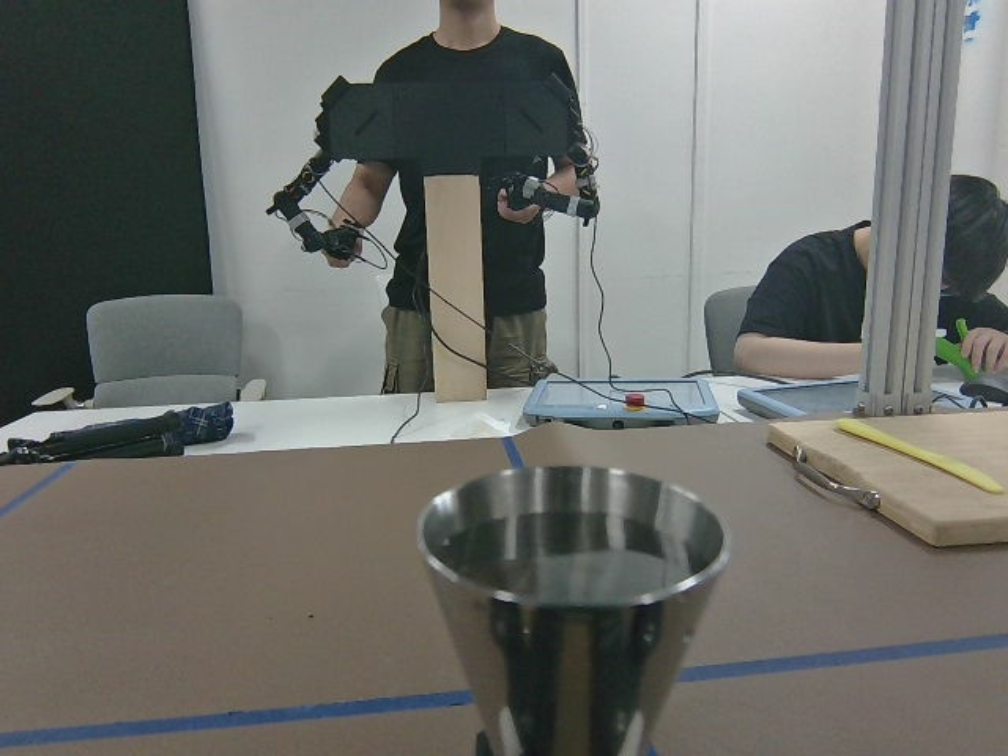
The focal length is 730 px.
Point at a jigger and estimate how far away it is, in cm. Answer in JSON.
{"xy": [537, 622], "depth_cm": 18.0}
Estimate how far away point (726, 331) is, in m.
1.903
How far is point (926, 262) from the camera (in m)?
0.707
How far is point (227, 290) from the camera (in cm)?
250.9
